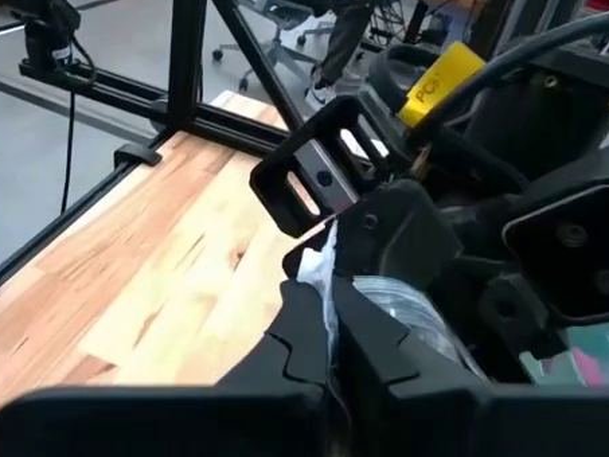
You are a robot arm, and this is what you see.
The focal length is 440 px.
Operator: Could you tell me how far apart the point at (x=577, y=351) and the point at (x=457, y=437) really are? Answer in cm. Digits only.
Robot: 43.8
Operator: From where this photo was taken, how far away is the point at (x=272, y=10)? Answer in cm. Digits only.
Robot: 247.9
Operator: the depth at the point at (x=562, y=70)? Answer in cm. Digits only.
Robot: 19.5
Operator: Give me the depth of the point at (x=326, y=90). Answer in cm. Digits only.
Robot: 255.3
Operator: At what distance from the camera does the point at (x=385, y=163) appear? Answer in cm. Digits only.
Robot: 16.0
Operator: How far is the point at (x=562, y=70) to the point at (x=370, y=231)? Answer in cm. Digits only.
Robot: 12.2
